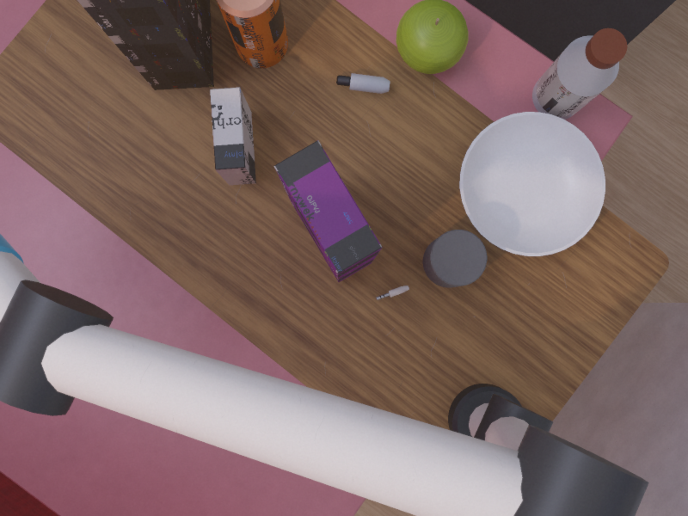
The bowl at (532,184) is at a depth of 70.6 cm.
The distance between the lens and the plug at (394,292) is 69.5 cm.
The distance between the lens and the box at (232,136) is 62.9 cm.
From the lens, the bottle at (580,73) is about 60.6 cm away.
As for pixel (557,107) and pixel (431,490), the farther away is pixel (557,107).
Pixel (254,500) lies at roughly 68.8 cm from the camera.
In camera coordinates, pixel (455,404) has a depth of 67.3 cm.
